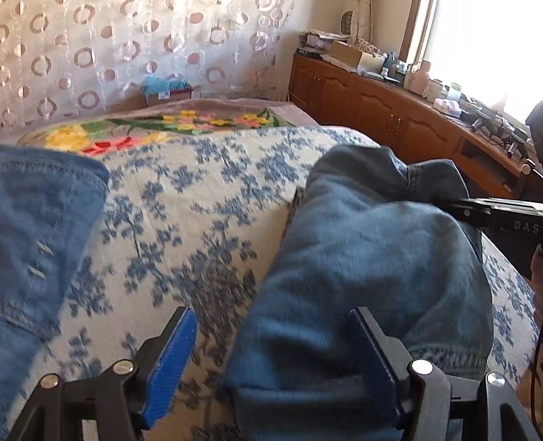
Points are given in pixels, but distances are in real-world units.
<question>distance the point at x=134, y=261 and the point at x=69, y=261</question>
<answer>~2.2 inches</answer>
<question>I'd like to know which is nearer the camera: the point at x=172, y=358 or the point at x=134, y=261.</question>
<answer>the point at x=172, y=358</answer>
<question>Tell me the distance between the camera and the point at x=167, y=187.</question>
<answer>~10.6 inches</answer>
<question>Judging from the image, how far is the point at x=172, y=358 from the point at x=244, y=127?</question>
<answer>~44.3 inches</answer>
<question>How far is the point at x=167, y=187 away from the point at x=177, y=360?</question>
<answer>~8.5 inches</answer>
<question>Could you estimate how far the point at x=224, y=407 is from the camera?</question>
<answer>~5.0 inches</answer>
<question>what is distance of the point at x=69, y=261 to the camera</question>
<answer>~6.7 inches</answer>
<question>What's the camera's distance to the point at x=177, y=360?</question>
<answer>~3.3 inches</answer>
